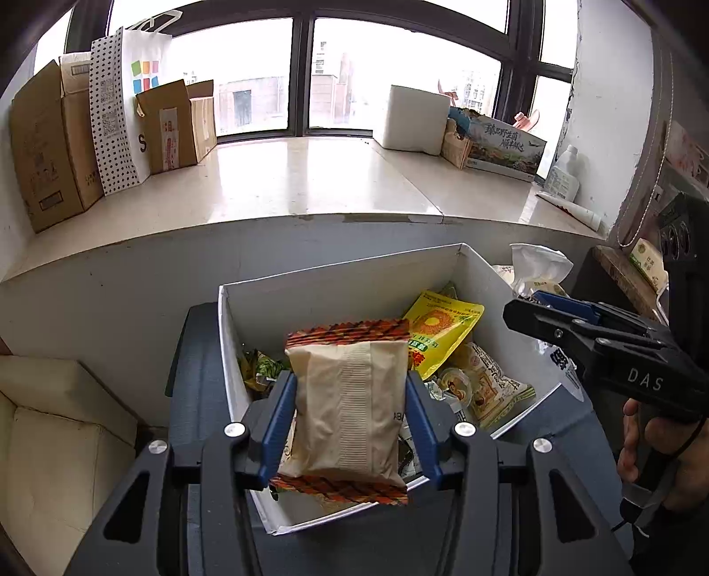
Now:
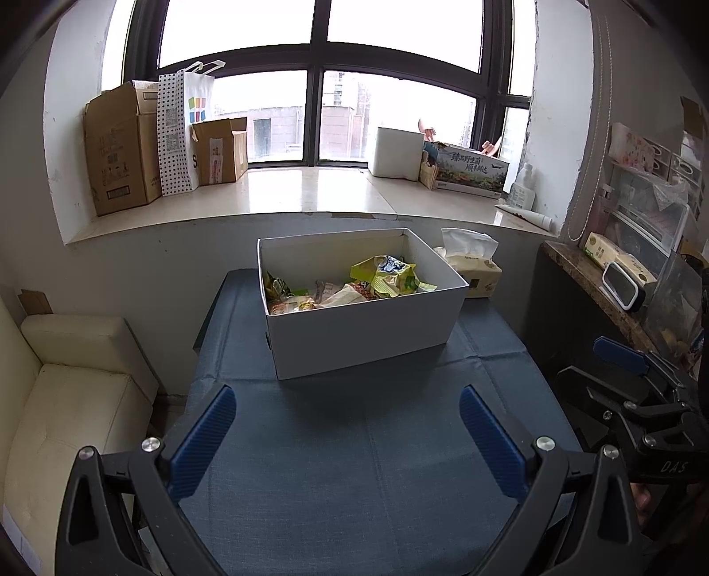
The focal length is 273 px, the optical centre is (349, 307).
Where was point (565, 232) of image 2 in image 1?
[614, 235]
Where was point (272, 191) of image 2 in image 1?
[246, 176]
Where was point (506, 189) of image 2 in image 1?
[541, 172]
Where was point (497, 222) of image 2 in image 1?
[551, 222]
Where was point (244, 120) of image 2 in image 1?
[209, 84]
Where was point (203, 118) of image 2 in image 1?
[154, 85]
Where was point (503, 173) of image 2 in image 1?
[539, 152]
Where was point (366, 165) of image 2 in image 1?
[370, 133]
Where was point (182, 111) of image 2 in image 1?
[119, 79]
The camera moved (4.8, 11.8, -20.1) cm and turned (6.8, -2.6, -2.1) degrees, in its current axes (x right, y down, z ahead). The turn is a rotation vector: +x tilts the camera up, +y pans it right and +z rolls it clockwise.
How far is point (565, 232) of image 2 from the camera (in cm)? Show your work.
Match in image 1: (614, 235)
Lens distortion: too large to triangulate
Estimated depth ≈ 61.6 cm
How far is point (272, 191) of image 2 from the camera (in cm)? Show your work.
Match in image 1: (246, 176)
Lens distortion: too large to triangulate
Estimated depth ≈ 63.8 cm
